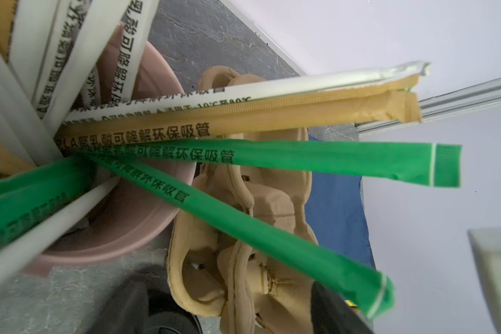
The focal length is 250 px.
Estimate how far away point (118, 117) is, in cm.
12.5
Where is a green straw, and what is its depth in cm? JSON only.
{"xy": [364, 285], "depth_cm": 7.4}
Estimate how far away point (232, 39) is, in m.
0.346
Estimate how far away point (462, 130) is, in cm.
52.7
